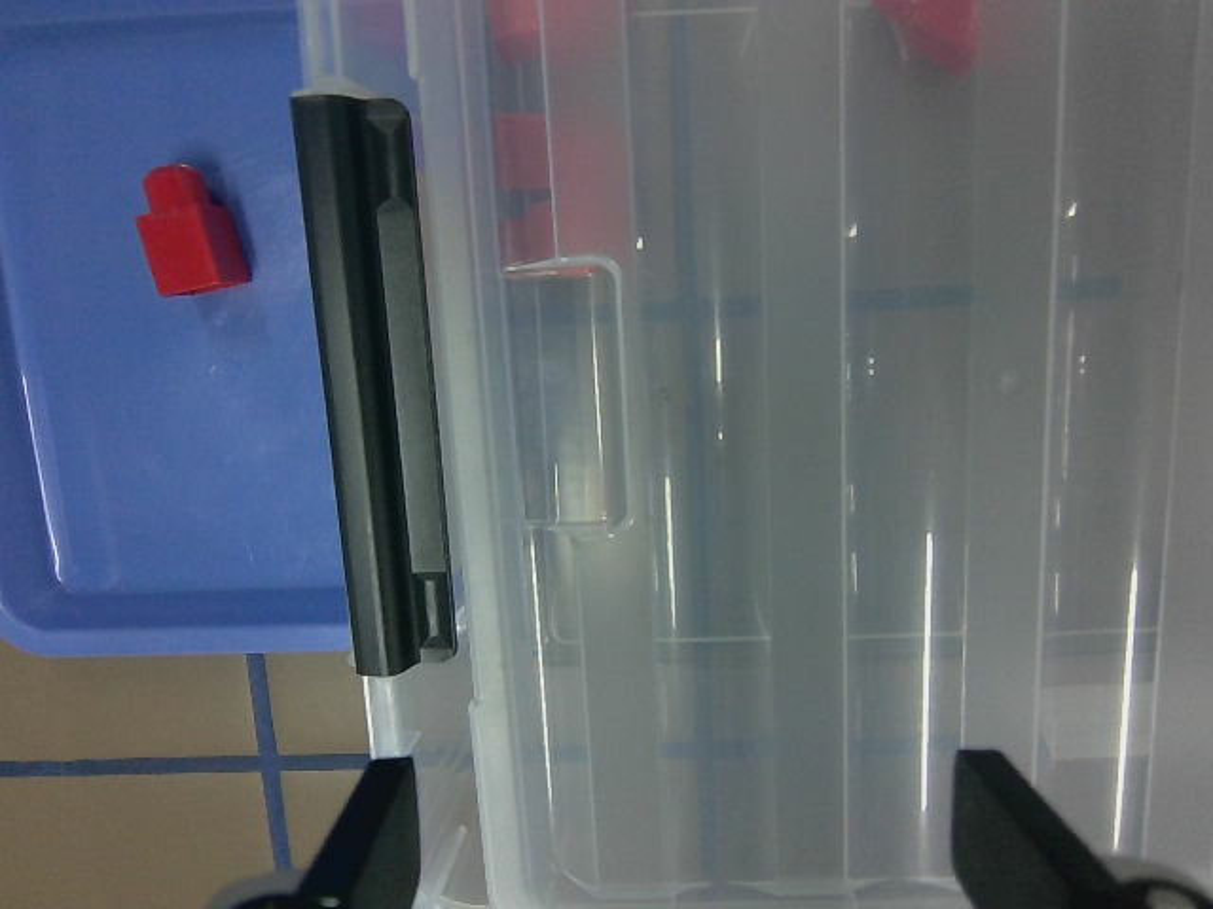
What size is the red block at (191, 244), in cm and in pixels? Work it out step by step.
True size ≈ 5.8 cm
Endpoints: (167, 167), (205, 290)
Size in the image = √((205 - 167)² + (290 - 167)²) = 129 px
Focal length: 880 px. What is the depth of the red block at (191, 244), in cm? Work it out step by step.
Distance from the camera = focal length × true size / size in the image = 880 × 5.8 / 129 = 39.6 cm
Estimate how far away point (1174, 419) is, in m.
0.430
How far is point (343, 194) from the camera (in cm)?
25.2
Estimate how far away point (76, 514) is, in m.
0.458
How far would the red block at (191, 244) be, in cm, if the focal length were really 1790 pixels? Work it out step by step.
Distance from the camera = focal length × true size / size in the image = 1790 × 5.8 / 129 = 80.5 cm
